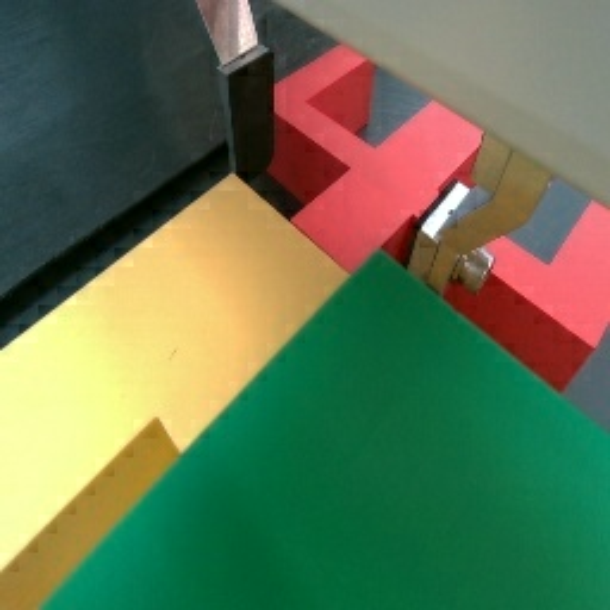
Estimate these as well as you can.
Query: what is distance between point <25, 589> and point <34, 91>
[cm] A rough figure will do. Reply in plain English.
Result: distance from point <25, 589> to point <34, 91> is roughly 15cm
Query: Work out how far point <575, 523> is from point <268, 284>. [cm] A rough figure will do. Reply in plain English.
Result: The distance from point <575, 523> to point <268, 284> is 6cm.
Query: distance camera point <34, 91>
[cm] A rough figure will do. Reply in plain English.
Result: The distance between the camera and point <34, 91> comes out to 15cm.
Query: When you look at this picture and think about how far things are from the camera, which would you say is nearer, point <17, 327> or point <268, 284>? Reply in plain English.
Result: Between point <17, 327> and point <268, 284>, the one closer to the camera is point <268, 284>.
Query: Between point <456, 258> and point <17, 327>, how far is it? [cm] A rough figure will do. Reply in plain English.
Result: The straight-line distance between point <17, 327> and point <456, 258> is 17cm.
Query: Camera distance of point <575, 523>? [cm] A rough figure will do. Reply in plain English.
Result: The distance between the camera and point <575, 523> comes out to 3cm.
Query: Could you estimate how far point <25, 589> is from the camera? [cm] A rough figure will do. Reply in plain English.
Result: Relative to the camera, point <25, 589> sits at a depth of 6cm.
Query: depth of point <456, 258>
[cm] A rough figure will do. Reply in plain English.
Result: The camera is separated from point <456, 258> by 11cm.
